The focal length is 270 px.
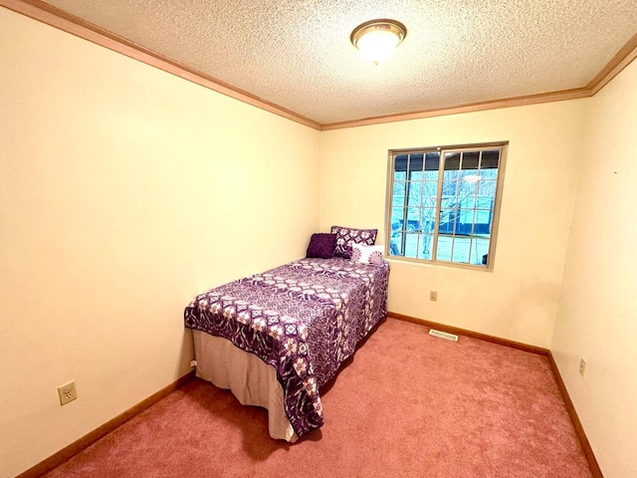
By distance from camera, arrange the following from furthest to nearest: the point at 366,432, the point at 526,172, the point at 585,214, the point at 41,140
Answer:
1. the point at 526,172
2. the point at 585,214
3. the point at 366,432
4. the point at 41,140

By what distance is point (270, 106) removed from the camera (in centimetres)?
263

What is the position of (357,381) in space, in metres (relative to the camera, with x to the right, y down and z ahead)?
(0.31, 1.13, 2.12)

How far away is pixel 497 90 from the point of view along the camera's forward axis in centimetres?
222

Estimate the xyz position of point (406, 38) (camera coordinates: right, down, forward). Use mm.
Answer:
(503, -1145, 1525)

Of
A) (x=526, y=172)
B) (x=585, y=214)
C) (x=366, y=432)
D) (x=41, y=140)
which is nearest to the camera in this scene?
(x=41, y=140)

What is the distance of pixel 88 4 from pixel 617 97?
3.01 m

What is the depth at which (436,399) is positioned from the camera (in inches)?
76.5

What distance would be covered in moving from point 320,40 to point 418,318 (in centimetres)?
281

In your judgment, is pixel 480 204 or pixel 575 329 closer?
pixel 575 329

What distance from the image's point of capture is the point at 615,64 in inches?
66.6

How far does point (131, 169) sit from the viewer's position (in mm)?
1648

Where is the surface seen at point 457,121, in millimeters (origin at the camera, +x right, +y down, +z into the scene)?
(1380, -1163, 2656)

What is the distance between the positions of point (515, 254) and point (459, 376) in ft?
4.15

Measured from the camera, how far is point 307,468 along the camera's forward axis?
143 centimetres

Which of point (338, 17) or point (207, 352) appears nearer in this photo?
point (338, 17)

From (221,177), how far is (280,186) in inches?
30.2

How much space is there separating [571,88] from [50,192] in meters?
3.60

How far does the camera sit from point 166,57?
5.72 feet

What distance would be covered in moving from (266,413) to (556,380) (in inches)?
89.9

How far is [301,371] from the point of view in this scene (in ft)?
5.13

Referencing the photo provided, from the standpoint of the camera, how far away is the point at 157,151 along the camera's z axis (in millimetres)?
1770

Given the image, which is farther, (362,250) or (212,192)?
(362,250)
